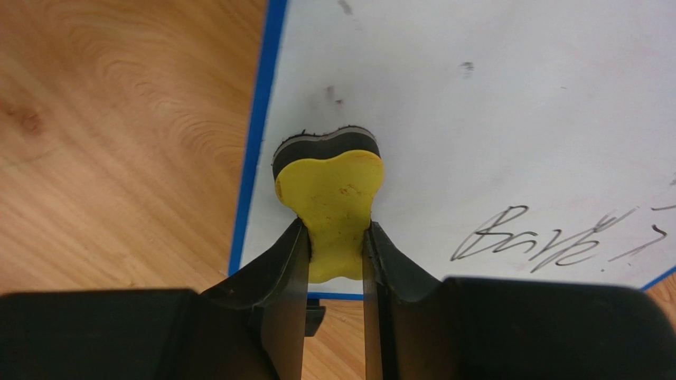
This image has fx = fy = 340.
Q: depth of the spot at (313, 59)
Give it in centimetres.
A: 11.1 centimetres.
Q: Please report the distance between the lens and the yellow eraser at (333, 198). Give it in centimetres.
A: 12.3 centimetres.
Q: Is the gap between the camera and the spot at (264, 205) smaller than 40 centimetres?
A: Yes.
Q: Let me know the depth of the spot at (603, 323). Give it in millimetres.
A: 31 millimetres.
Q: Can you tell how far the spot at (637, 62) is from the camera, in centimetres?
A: 12.2 centimetres.
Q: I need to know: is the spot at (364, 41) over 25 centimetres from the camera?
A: No.
